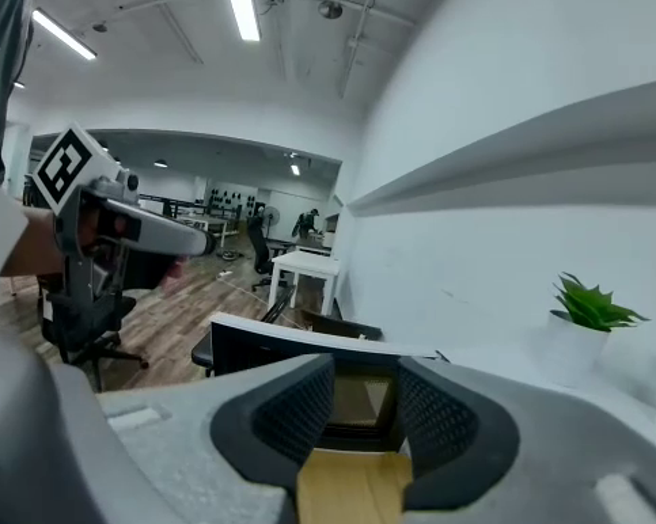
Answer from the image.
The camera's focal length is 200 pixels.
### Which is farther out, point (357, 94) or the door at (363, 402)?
Point (357, 94) sits farther back.

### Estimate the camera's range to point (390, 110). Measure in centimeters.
It's 140.1 centimeters away.

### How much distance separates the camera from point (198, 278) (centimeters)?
About 298.7 centimeters.

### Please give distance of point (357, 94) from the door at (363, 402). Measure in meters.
The distance is about 3.352 meters.

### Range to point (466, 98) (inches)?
It's roughly 19.0 inches from the lens.

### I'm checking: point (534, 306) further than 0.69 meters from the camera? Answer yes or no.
No

